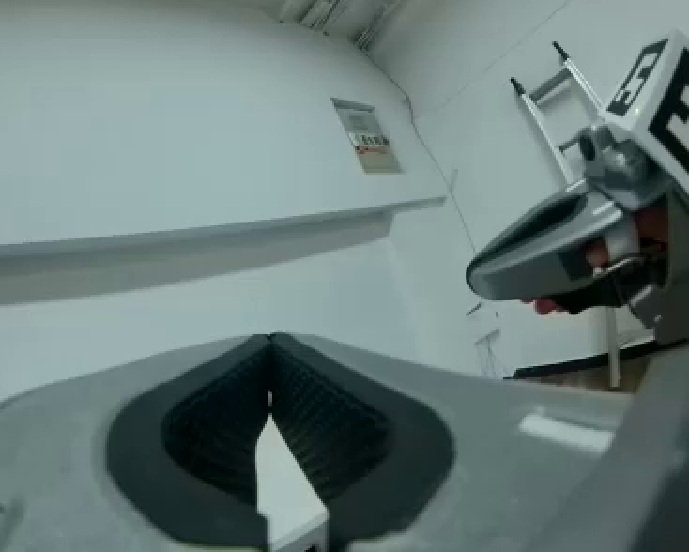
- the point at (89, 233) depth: 58.9 cm.
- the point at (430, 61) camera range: 179.7 cm.
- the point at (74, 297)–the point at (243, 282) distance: 60.0 cm.
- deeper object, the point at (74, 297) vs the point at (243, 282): The point at (243, 282).
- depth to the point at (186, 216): 79.8 cm.
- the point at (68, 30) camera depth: 51.6 cm.
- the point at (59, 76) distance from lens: 51.4 cm.
